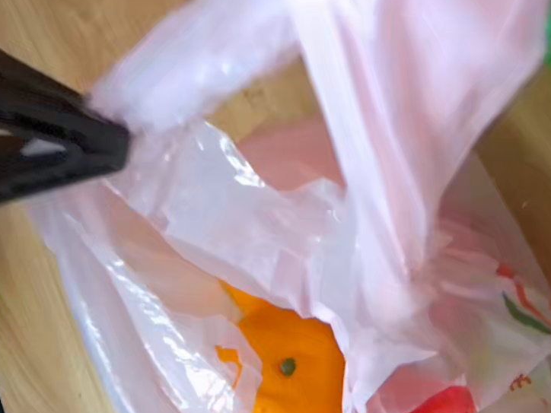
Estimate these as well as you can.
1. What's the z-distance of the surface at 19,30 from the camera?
Approx. 0.494 meters
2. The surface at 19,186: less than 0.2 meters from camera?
Yes
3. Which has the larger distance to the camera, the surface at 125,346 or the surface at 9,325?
The surface at 9,325
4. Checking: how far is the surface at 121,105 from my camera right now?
Approx. 0.160 meters
